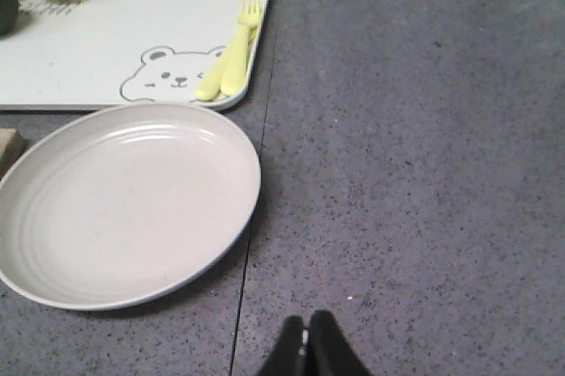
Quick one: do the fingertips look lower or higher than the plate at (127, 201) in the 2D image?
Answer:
Lower
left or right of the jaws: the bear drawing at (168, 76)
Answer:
left
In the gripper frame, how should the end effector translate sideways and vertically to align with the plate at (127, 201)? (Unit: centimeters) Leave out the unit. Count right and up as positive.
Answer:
[-14.2, -4.6]
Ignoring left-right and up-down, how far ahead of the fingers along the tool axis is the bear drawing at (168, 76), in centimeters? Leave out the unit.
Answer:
40.2
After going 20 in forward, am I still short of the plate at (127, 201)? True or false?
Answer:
False
